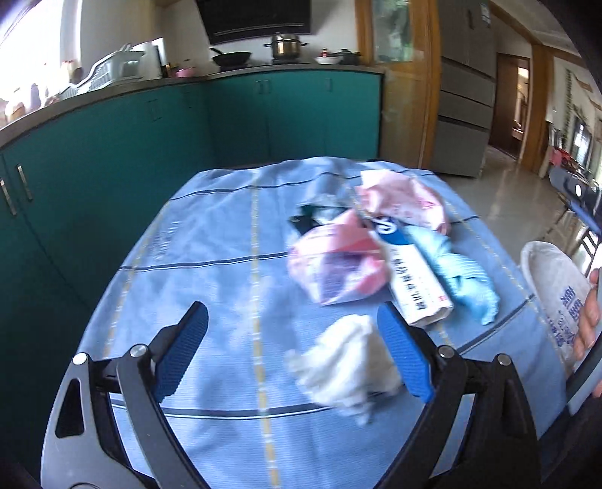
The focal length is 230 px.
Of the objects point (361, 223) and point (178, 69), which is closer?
point (361, 223)

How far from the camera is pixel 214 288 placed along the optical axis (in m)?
0.220

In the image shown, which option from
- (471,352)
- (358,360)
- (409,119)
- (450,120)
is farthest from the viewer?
(450,120)

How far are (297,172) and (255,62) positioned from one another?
1.828 metres

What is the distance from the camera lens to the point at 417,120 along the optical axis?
1.024m

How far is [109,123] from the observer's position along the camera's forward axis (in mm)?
511

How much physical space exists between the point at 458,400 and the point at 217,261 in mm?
248

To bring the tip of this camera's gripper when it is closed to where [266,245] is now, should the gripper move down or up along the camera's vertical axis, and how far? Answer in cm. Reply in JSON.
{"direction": "up", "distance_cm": 3.0}

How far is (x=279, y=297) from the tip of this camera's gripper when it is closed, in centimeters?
7.9

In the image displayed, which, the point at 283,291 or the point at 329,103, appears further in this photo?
the point at 329,103

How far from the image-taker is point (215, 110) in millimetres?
1413

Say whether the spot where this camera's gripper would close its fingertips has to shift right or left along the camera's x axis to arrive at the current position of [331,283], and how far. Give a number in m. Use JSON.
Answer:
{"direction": "right", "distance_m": 0.034}

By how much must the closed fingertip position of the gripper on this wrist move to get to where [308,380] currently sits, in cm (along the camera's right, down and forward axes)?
(1.0, 4.4, -1.6)

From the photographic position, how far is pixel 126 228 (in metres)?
0.667

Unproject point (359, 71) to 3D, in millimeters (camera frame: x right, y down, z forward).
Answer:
(481, -1211, 1261)

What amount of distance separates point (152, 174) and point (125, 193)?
216mm

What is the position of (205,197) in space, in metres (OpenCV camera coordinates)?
(-0.143, -0.075, 0.362)

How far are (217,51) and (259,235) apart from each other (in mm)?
1667

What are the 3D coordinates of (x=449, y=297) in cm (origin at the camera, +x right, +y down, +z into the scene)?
(15.7, 5.5, 18.6)

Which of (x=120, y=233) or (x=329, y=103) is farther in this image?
(x=329, y=103)

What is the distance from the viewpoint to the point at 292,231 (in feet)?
0.930

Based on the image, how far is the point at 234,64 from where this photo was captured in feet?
4.423

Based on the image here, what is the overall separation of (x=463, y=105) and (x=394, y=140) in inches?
29.86

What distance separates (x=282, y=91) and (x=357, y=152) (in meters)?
0.743

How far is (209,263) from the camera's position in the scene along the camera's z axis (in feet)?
0.817

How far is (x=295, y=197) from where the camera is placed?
349 mm

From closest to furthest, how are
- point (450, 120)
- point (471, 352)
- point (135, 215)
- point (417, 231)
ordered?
point (471, 352) < point (417, 231) < point (135, 215) < point (450, 120)
